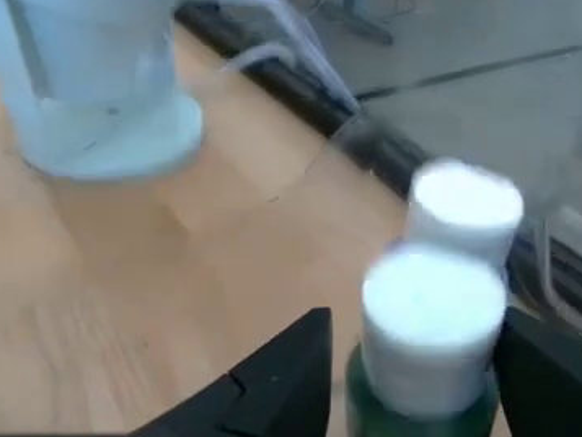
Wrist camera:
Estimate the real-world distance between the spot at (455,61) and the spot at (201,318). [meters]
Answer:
The distance is about 2.548 meters.
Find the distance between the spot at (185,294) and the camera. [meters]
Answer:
Approximately 0.241 meters.
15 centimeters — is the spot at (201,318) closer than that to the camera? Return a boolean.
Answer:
false
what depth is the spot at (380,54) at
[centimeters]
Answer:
Roughly 252.0 centimeters.
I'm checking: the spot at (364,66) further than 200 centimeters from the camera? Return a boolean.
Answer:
true
